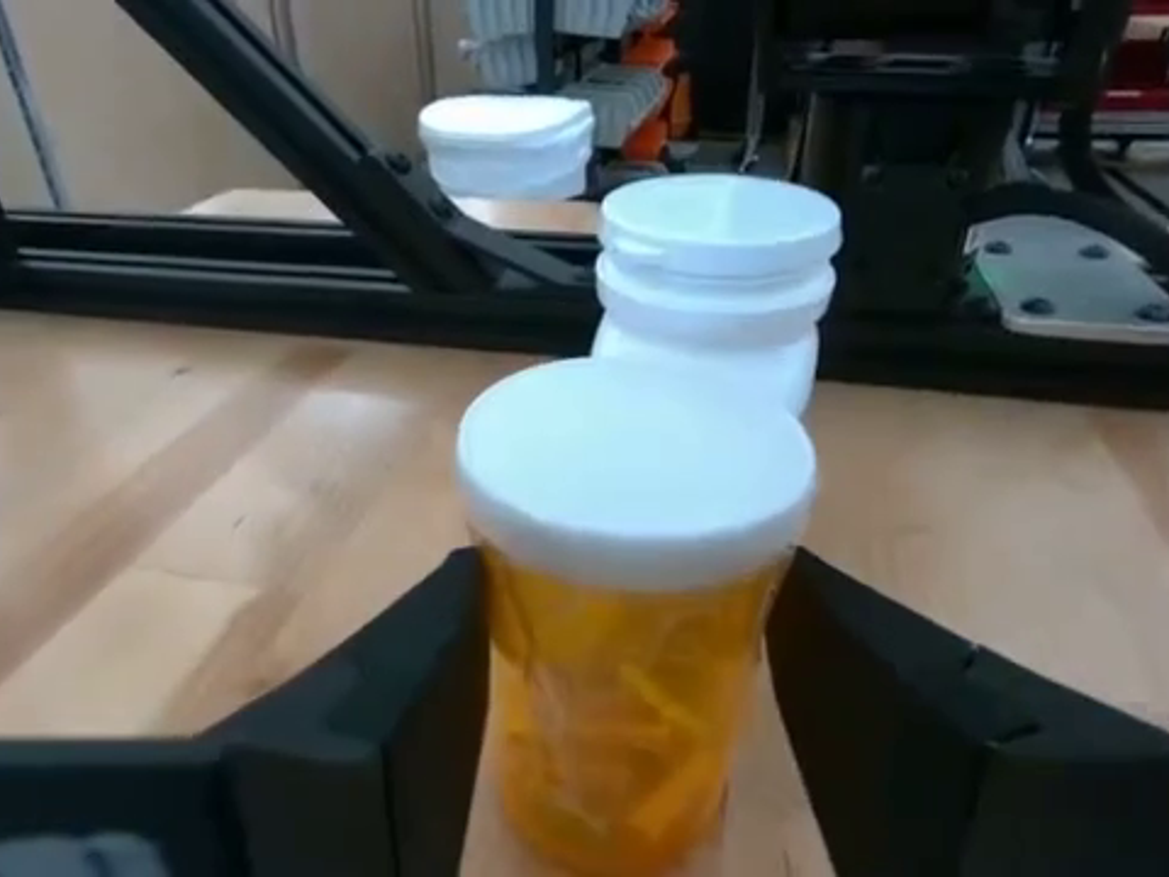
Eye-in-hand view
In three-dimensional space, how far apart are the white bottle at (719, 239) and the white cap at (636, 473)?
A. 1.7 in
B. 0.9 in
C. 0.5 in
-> A
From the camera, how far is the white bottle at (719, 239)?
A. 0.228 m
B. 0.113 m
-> B
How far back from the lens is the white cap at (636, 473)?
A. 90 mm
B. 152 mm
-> A
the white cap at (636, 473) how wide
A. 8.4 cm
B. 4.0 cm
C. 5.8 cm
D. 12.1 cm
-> B
